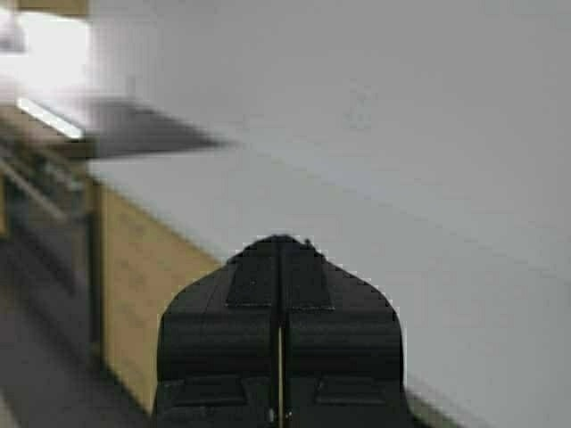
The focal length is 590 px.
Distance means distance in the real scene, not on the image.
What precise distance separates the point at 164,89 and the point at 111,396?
44.39 inches

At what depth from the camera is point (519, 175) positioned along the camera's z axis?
1.254 meters

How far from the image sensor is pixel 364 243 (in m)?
1.301

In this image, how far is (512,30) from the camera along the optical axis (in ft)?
3.951

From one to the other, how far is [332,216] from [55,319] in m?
1.125

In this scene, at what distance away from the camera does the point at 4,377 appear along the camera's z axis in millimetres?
1849

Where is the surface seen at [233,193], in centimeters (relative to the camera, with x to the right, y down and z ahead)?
(-14.1, -10.0, 151.5)

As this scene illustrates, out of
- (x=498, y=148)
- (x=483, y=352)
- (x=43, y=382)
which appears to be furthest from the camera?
(x=43, y=382)

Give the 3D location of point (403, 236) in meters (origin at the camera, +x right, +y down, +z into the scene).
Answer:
(0.265, 0.011, 1.362)

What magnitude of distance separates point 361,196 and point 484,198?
0.359 metres

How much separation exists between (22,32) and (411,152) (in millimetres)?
2561

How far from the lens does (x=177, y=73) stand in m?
2.149

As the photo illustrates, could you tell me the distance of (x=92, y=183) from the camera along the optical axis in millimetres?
1612

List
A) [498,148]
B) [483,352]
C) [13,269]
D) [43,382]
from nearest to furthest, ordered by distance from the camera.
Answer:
[483,352] < [498,148] < [43,382] < [13,269]

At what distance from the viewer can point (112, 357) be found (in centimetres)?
177.8

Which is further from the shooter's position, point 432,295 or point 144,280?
point 144,280

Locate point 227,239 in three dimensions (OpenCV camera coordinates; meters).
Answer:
(-0.127, 0.015, 1.247)

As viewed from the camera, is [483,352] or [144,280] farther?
[144,280]

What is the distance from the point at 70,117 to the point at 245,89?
0.658 meters

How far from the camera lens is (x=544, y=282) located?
1210mm

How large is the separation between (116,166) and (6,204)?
84.0cm

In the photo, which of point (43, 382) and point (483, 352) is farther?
point (43, 382)

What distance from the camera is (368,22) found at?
147.0cm
